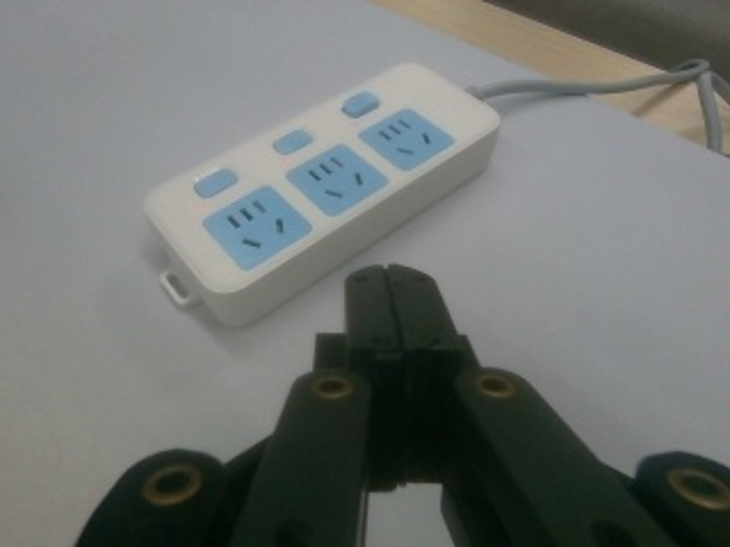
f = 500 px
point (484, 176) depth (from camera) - 0.264 meters.
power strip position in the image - (320, 210)
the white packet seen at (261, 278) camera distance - White packet not found.
